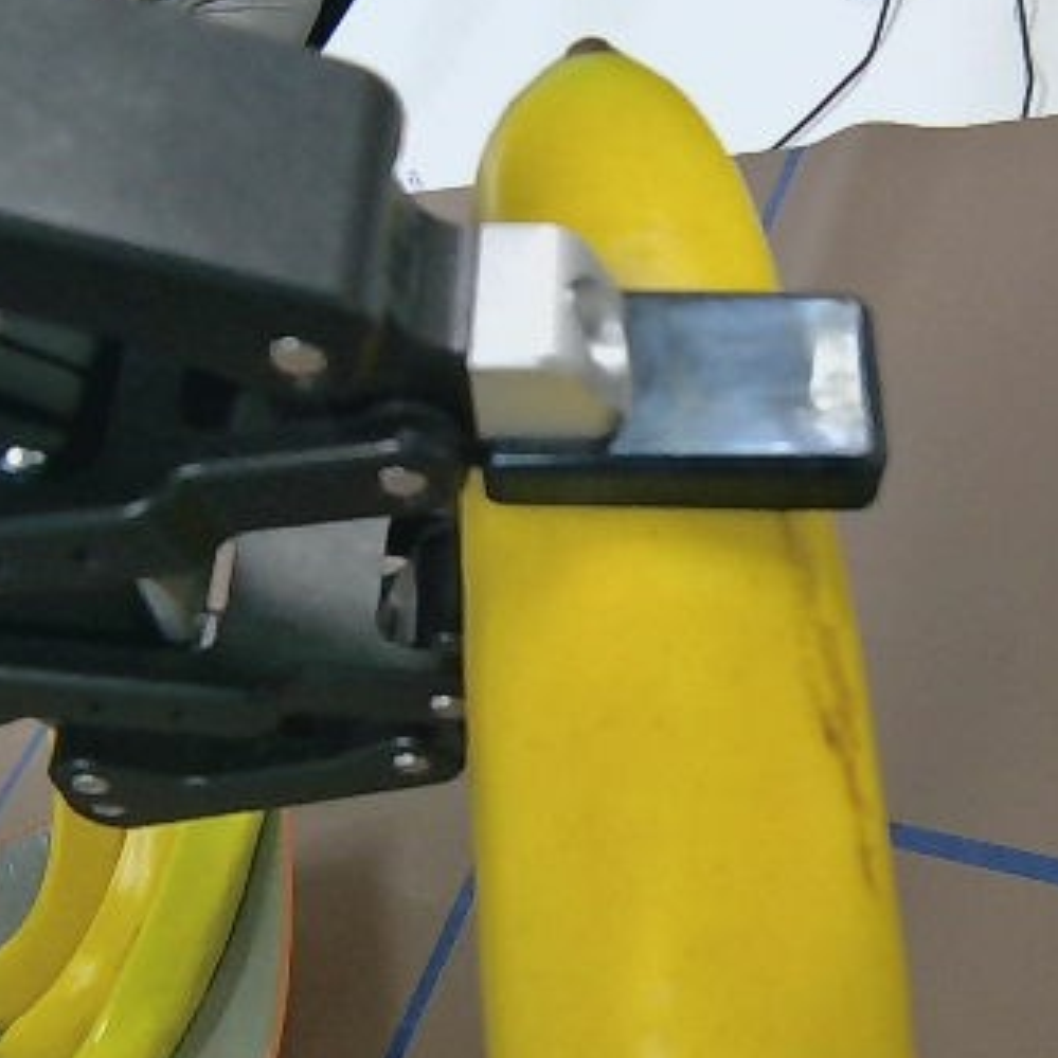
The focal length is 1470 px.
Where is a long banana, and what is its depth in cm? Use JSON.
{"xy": [697, 1018], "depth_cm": 12.4}
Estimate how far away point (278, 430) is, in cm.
14.7
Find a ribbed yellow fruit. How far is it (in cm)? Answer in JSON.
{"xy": [125, 1050], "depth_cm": 66.9}
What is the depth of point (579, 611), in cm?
14.1
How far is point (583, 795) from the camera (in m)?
0.133
